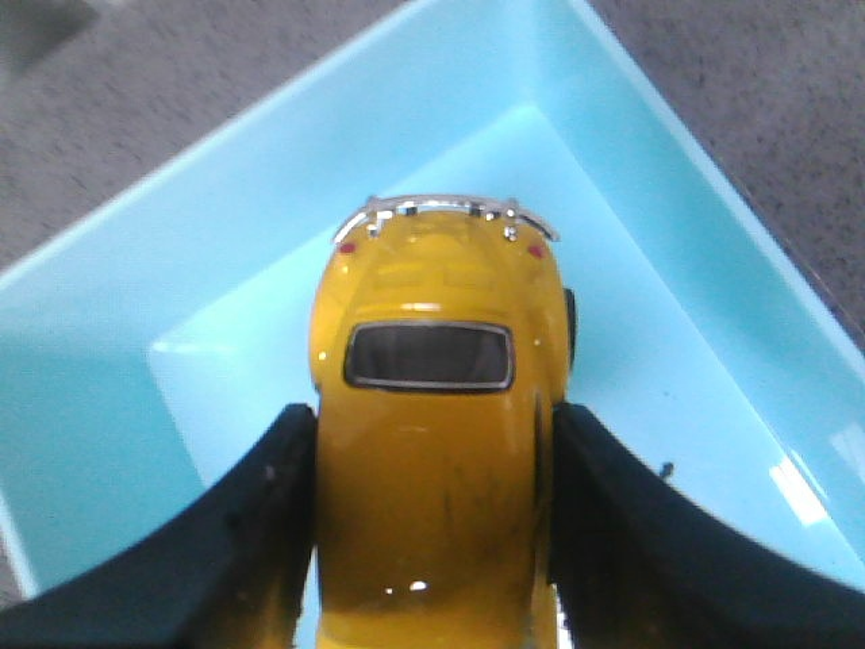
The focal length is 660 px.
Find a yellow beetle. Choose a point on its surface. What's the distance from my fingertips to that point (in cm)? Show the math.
Where the fingertips would meet: pixel (431, 487), depth: about 11.6 cm
Yellow beetle: pixel (442, 327), depth: about 10.0 cm
Ahead = object depth - fingertip depth = 10.0 - 11.6 = -1.6 cm
Right of the fingertips: about 0.2 cm
Down from the fingertips: about -2.8 cm
Distance = sqrt(ahead^2 + right^2 + down^2) = sqrt((-1.6)^2 + 0.2^2 + (-2.8)^2) = 3.2 cm
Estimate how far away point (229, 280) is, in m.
0.301
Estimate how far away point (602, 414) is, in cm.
27.3
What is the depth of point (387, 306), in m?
0.103
